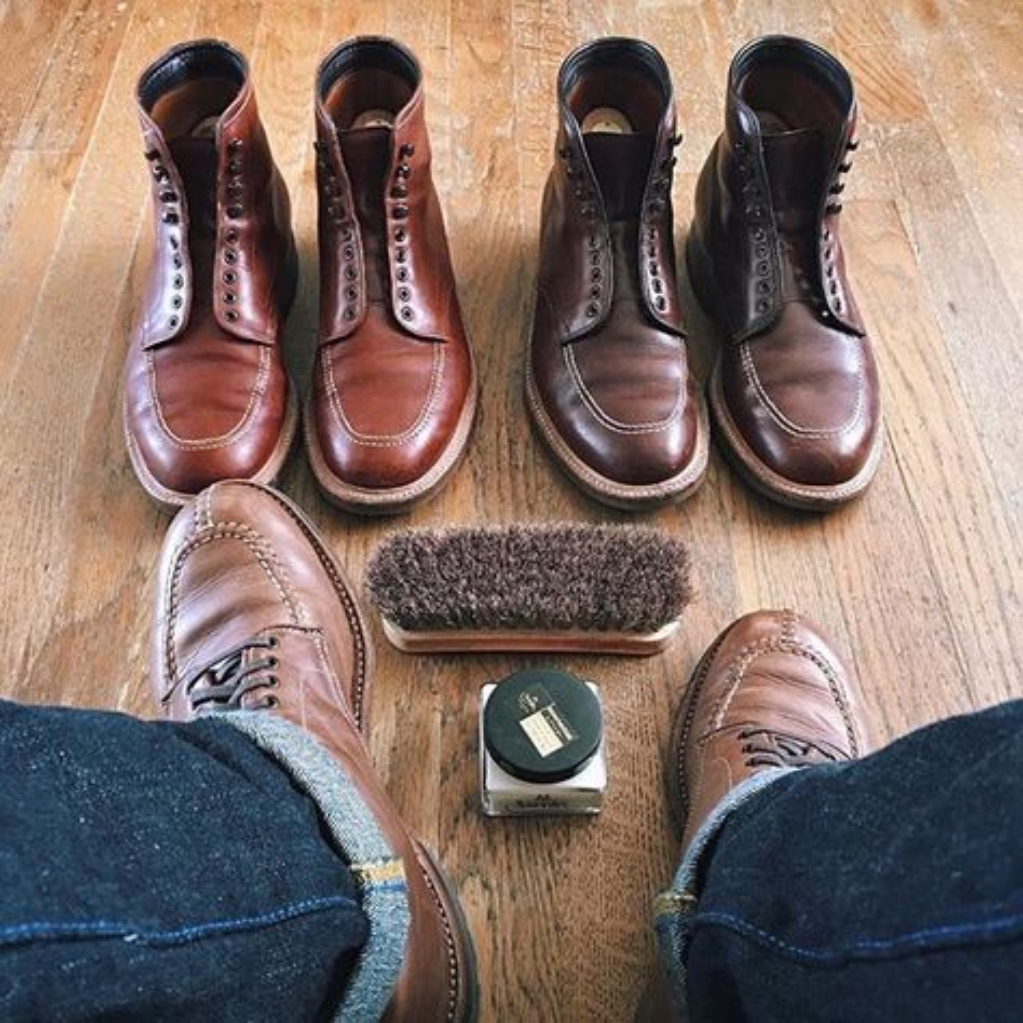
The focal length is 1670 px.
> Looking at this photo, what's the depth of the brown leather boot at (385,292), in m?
~1.013 m
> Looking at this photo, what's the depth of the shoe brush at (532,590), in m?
~0.929 m
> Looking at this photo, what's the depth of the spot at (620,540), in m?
~0.952 m
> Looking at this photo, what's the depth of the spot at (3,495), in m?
~1.018 m
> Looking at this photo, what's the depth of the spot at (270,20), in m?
~1.298 m
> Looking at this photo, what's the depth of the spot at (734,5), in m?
~1.320 m
